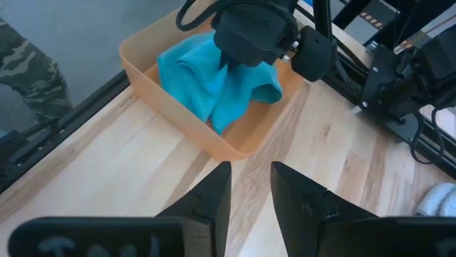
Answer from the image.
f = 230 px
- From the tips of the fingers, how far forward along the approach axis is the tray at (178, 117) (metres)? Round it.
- 0.16 metres
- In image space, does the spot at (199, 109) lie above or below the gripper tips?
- above
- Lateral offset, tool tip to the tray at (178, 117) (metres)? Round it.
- left 0.07 metres
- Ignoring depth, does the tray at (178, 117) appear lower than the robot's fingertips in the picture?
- no
